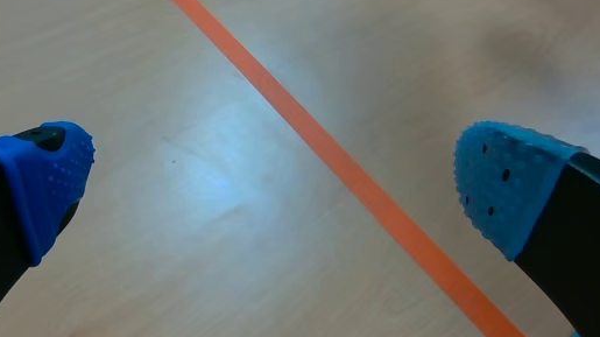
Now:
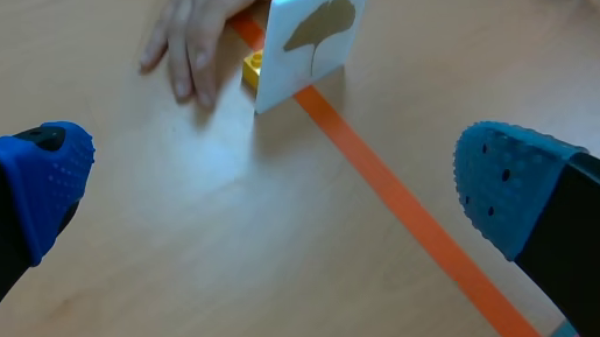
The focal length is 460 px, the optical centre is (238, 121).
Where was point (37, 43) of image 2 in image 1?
[40, 80]
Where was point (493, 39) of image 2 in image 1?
[482, 61]
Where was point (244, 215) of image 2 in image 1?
[245, 242]
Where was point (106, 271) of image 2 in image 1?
[110, 302]
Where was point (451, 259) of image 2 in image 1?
[451, 280]
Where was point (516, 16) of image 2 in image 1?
[503, 39]
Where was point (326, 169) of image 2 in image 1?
[324, 194]
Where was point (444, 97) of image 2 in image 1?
[437, 119]
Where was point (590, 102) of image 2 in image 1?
[579, 119]
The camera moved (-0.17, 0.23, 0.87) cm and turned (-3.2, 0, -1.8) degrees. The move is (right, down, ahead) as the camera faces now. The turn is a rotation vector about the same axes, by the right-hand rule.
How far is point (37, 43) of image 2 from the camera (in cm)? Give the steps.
Match in image 1: (40, 80)
Lens distortion: small
Without the rotation = (40, 80) rotated by (3.2, 0, 1.8) degrees = (40, 48)
Shift in y = 48 − 43 = 5 px, too small to triangulate
Estimated depth ≈ 36.4 cm
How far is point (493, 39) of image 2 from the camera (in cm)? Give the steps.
Match in image 1: (482, 61)
Lens distortion: small
Without the rotation = (482, 61) rotated by (3.2, 0, 1.8) degrees = (486, 42)
Shift in x = 486 − 493 = -7 px, too small to triangulate
Estimated depth ≈ 39.5 cm
